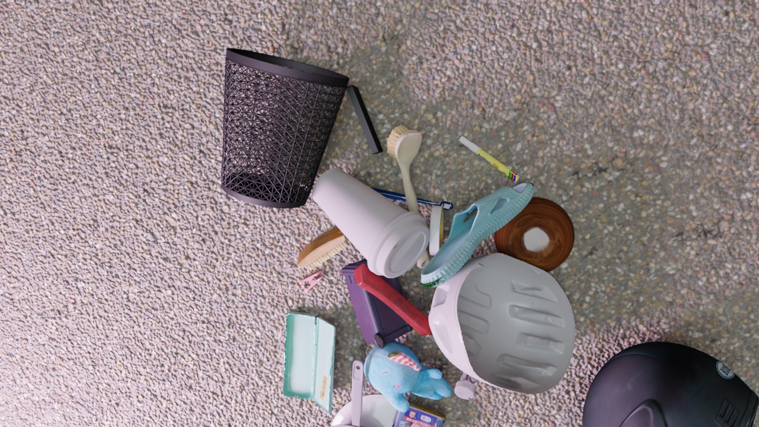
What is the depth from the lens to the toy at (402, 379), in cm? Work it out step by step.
Opposite edges: (364, 363), (452, 393)
Real size across the line of sight ≈ 17.9 cm
Size in the image = √((452 − 364)² + (393 − 363)²) = 93 px
Focal length ≈ 540 px
Distance from the camera = focal length × real size ÷ size in the image = 540 × 17.9 ÷ 93 = 103.9 cm
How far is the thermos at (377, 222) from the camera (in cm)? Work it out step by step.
Opposite edges: (313, 187), (426, 250)
Real size across the line of sight ≈ 23.7 cm
Size in the image = √((426 − 313)² + (250 − 187)²) = 129 px
Distance from the camera = focal length × real size ÷ size in the image = 540 × 23.7 ÷ 129 = 99.2 cm
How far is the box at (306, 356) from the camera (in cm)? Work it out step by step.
Opposite edges: (311, 315), (308, 399)
Real size across the line of sight ≈ 17.4 cm
Size in the image = √((311 − 308)² + (399 − 315)²) = 84 px
Distance from the camera = focal length × real size ÷ size in the image = 540 × 17.4 ÷ 84 = 111.9 cm
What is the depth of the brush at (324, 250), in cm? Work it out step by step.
Opposite edges: (297, 265), (343, 234)
Real size across the line of sight ≈ 11.1 cm
Size in the image = √((343 − 297)² + (265 − 234)²) = 55 px
Distance from the camera = focal length × real size ÷ size in the image = 540 × 11.1 ÷ 55 = 109.0 cm
